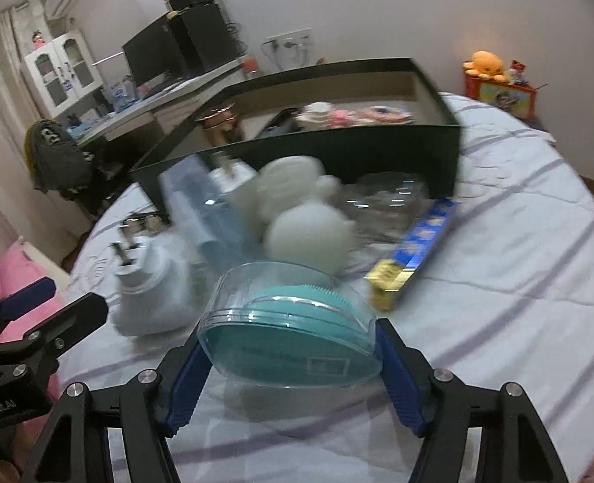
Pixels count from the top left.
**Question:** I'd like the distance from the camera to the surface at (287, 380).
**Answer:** Estimated at 96 millimetres.

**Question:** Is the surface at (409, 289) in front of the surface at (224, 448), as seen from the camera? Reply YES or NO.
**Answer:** NO

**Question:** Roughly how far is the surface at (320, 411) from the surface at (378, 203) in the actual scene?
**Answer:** 113 millimetres or so.

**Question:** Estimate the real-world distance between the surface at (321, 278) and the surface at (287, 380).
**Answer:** That's roughly 43 millimetres.

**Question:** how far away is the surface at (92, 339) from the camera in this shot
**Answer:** I'd say 158 millimetres.

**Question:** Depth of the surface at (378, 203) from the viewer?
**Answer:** Somewhere near 149 millimetres.

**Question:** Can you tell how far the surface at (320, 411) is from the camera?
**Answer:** About 100 millimetres from the camera.

